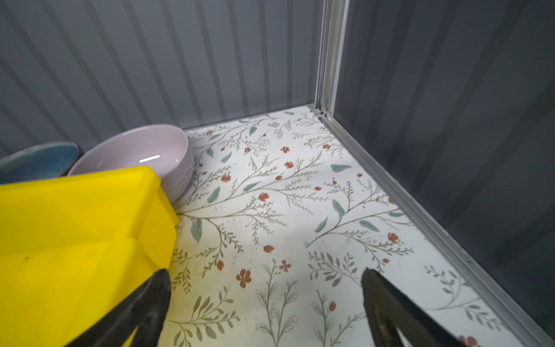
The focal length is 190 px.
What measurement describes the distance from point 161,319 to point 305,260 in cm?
16.3

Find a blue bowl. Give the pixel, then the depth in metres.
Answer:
[39, 159], 0.320 metres

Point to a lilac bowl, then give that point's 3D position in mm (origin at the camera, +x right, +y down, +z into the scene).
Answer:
(140, 153), at (-218, -25, 336)

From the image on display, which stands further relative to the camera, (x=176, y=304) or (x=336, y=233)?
(x=336, y=233)

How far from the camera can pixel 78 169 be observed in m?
0.271

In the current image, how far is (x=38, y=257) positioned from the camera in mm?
244

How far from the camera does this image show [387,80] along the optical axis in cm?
31.5

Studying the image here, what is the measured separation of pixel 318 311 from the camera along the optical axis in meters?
0.182

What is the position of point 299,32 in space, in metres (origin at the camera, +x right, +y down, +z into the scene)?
(0.068, -0.269, 0.410)

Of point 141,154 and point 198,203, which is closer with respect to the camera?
point 198,203

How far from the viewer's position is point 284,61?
43.8 cm

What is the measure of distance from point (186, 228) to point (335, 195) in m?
0.208

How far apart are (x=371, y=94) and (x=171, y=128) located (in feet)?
1.164

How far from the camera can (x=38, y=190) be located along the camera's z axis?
0.634ft

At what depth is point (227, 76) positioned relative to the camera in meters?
0.428

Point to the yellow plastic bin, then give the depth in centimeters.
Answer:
(75, 224), 22.9 centimeters

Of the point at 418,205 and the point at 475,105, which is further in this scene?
the point at 418,205

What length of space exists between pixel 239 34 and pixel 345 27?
21.2 centimetres

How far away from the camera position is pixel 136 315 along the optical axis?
0.066m

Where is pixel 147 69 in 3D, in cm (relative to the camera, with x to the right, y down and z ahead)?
(-23.6, -18.4, 38.4)
